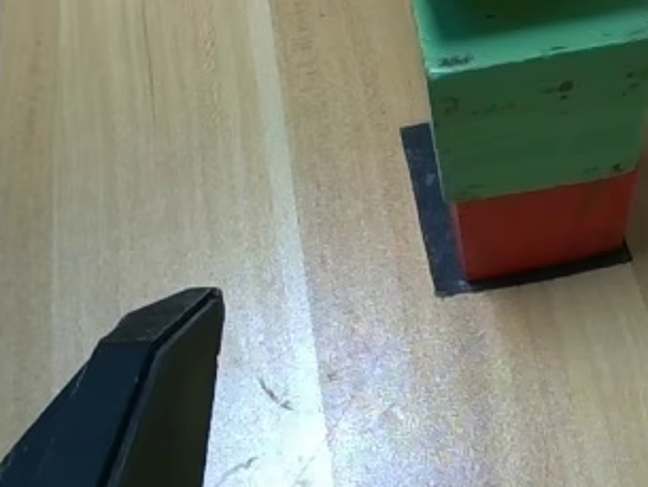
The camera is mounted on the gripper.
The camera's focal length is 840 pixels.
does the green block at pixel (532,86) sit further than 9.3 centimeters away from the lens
yes

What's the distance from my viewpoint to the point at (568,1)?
The depth is 15 centimeters.

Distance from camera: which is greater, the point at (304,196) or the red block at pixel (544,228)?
The point at (304,196), it's more distant.

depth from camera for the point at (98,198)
Its depth is about 24 centimeters.

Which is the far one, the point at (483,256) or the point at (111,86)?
The point at (111,86) is the farther one.

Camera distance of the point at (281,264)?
Roughly 22 centimeters.

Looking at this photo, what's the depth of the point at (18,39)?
I'd say 28 centimeters.

